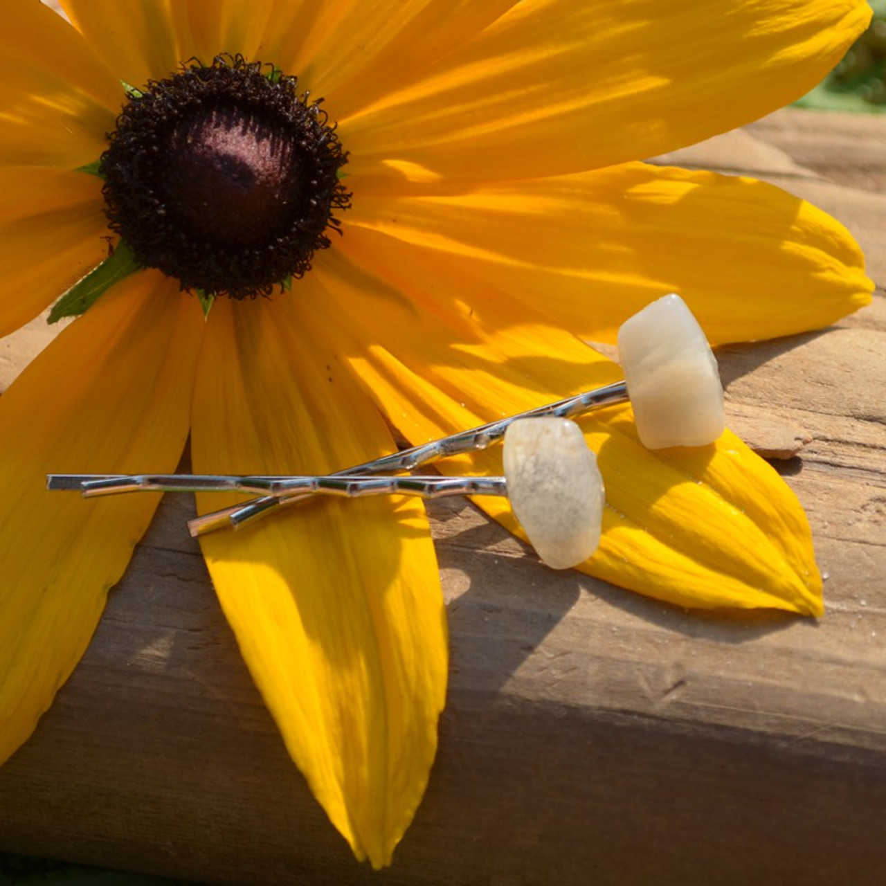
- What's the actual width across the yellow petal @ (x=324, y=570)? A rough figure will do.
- 2 cm
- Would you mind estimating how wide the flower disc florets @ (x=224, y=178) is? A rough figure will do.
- 2 cm
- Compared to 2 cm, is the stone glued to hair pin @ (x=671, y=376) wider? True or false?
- False
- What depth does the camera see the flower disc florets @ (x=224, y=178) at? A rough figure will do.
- 17 cm
